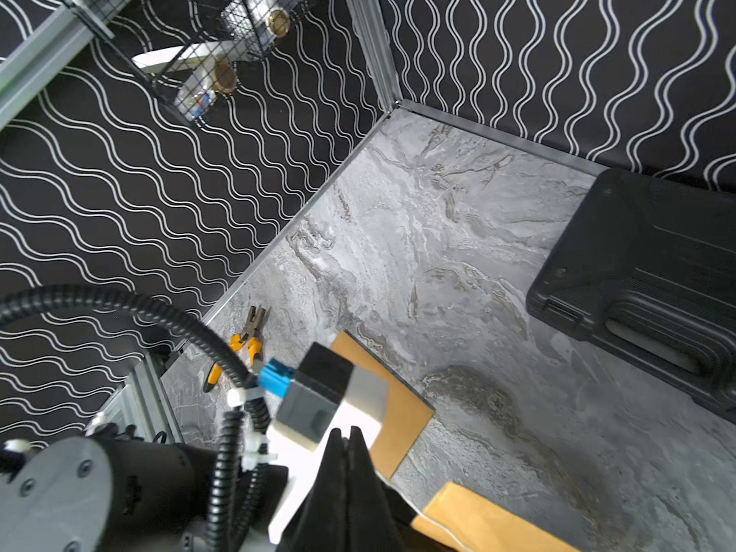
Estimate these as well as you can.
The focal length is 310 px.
distance from camera to the spot at pixel (507, 178)? 0.509 metres
Could you estimate how far the spot at pixel (156, 381) is from the camera? 0.570 metres
Is the spot at pixel (697, 379) in front of the spot at pixel (147, 262), as seen from the camera? Write 1 for yes and 0 for no. 1
quick q: the spot at pixel (402, 261) under 1.2 metres from the cam? Write 1 for yes and 0 for no. 1
Tell me which of the spot at pixel (323, 278) and the spot at pixel (406, 517) is more distant from the lens. The spot at pixel (323, 278)
